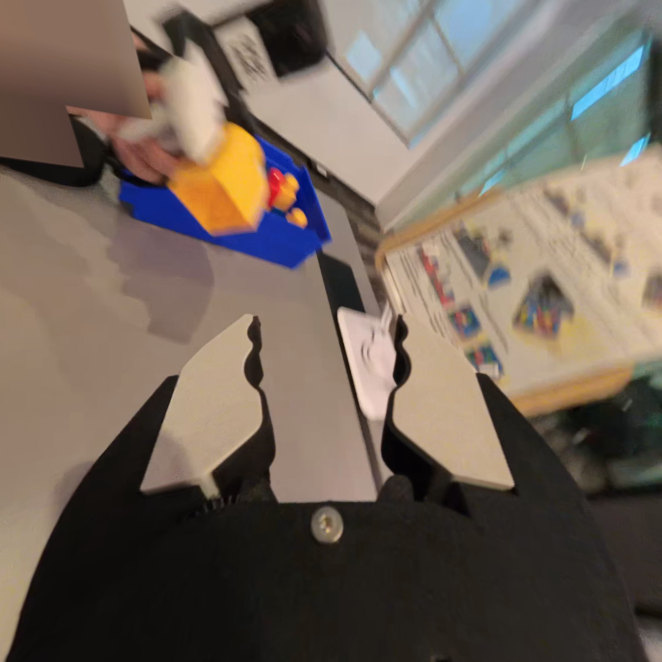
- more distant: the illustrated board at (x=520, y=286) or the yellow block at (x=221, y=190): The illustrated board
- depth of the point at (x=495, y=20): 238.5cm
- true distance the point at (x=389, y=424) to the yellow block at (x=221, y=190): 13.7cm
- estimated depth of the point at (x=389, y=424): 7.4cm
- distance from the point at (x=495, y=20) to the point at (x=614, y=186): 331.2cm
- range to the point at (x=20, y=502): 19.8cm
